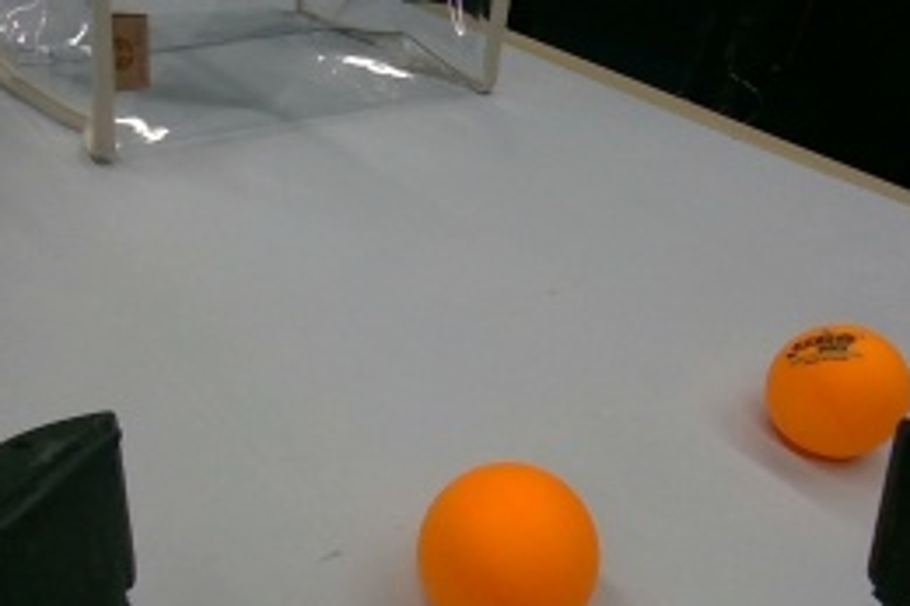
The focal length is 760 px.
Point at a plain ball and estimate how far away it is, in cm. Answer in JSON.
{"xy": [505, 555], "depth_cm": 15.3}
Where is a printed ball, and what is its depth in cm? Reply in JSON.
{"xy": [841, 390], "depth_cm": 21.3}
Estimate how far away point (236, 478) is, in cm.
20.2
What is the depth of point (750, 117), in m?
1.910
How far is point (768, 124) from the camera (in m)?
1.936
